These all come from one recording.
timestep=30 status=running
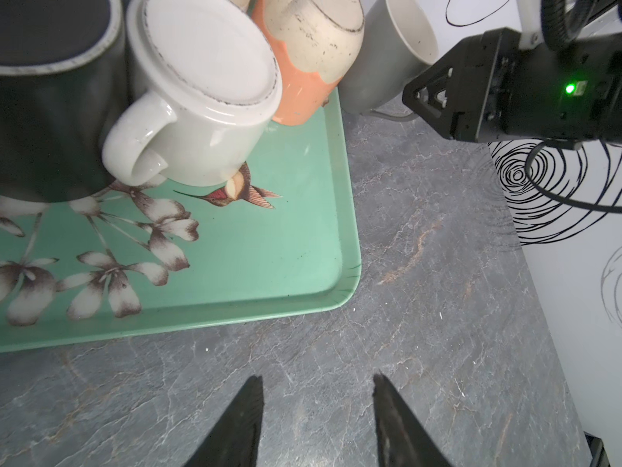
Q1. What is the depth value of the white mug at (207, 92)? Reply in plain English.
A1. Somewhere near 13.4 centimeters.

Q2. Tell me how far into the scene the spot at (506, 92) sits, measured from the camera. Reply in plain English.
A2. 18.2 centimeters or so.

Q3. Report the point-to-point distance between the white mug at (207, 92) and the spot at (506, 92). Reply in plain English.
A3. I'd say 20.0 centimeters.

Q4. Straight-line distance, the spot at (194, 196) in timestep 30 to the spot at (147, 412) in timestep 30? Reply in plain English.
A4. Approximately 13.2 centimeters.

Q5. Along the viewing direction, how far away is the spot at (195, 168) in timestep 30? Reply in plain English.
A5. The spot at (195, 168) in timestep 30 sits about 17.6 centimeters away.

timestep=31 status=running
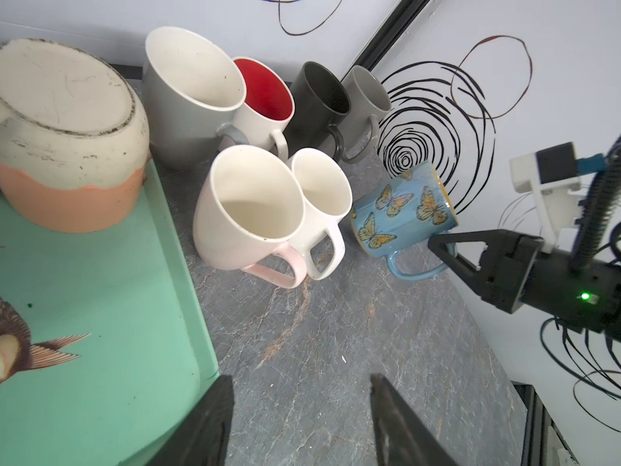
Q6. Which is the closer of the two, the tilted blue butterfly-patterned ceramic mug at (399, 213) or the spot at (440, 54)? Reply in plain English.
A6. The tilted blue butterfly-patterned ceramic mug at (399, 213).

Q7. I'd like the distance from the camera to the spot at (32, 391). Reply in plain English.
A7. Its depth is about 15.7 centimeters.

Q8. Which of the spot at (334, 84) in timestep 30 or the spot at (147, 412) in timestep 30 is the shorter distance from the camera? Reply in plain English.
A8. It looks like the spot at (147, 412) in timestep 30 is nearer.

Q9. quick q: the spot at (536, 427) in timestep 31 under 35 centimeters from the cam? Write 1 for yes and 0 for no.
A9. 0

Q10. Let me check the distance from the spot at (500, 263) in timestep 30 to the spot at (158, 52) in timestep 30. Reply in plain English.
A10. It comes to 53.9 centimeters.

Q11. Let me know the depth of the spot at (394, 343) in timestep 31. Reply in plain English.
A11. About 37.1 centimeters from the camera.

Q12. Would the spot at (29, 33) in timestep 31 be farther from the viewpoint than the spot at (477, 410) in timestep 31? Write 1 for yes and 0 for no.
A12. 0

